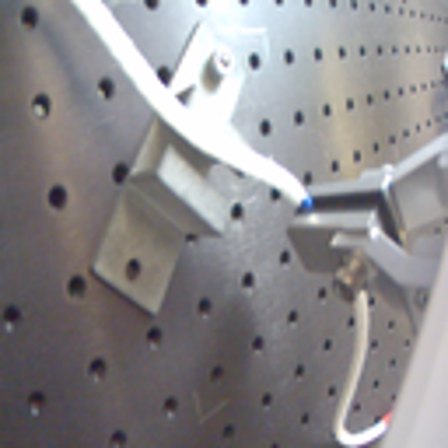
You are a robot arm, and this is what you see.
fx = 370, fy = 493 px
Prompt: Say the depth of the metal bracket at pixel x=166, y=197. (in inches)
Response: approximately 4.8 inches

